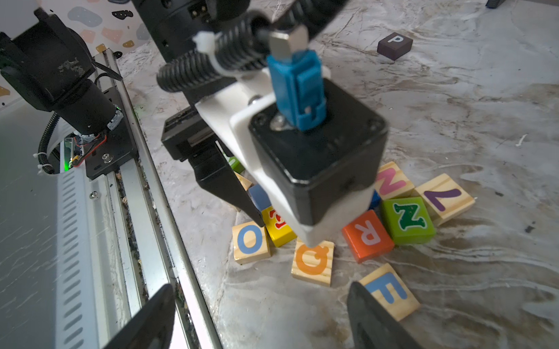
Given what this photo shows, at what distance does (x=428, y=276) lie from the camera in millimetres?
181

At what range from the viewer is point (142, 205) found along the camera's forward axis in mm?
257

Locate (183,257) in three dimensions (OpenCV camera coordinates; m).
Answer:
(-0.094, 0.075, 0.218)

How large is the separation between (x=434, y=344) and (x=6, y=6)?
1.483 ft

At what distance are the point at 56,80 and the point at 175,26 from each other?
0.26 metres

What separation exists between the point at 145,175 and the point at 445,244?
1.052 feet

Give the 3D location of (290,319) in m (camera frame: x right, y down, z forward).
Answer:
(0.007, 0.102, 0.179)

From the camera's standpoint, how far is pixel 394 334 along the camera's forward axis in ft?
0.23

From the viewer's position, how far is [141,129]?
1.093 feet

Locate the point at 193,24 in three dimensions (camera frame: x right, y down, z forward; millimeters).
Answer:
(-42, -69, 106)

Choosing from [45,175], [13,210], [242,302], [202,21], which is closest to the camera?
[202,21]

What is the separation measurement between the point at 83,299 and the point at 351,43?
44.2 centimetres

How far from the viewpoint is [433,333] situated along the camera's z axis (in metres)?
0.16

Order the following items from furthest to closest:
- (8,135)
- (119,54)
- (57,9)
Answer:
(119,54) > (57,9) > (8,135)

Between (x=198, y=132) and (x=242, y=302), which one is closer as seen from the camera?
(x=198, y=132)

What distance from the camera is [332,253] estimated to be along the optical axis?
0.18 metres

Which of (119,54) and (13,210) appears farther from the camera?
(119,54)

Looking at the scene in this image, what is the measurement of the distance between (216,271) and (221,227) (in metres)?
0.04

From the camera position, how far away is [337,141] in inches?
2.36

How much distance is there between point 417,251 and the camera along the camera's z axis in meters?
0.19

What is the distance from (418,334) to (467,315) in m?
0.04

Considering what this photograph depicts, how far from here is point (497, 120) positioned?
0.787 ft

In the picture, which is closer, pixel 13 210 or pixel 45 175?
pixel 13 210
